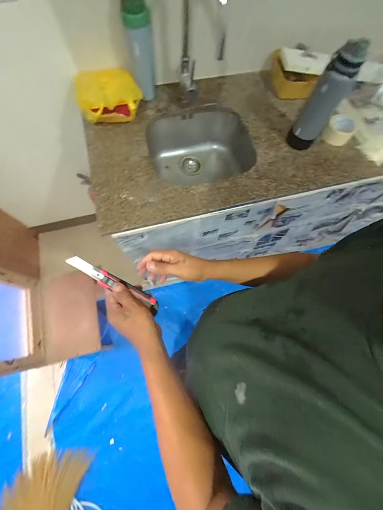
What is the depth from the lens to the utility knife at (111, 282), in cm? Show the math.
Edges: (69, 257), (158, 308)
Real size parallel to the image plane ≈ 19.9 cm
Size in the image = √((158 - 69)² + (308 - 257)²) = 103 px
Focal length ≈ 220 px
Distance = focal length · real size / size in the image = 220 · 19.9 / 103 = 42.5 cm
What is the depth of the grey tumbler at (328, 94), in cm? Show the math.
Edges: (363, 38), (296, 150)
Real size parallel to the image plane ≈ 38.3 cm
Size in the image = √((363 - 296)² + (150 - 38)²) = 131 px
Distance = focal length · real size / size in the image = 220 · 38.3 / 131 = 64.3 cm
